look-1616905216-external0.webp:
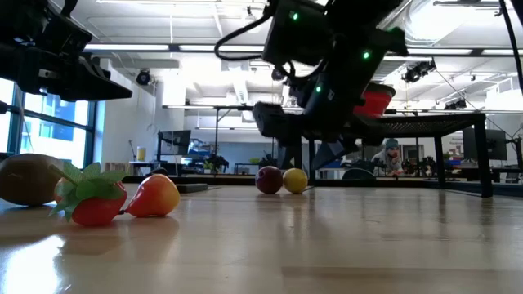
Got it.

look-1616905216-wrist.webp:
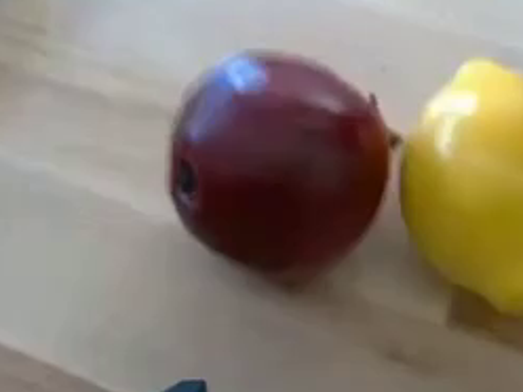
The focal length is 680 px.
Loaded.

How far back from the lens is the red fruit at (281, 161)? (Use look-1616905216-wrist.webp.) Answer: 13.6 cm
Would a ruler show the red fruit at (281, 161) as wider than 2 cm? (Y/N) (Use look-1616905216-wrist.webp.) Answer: Y
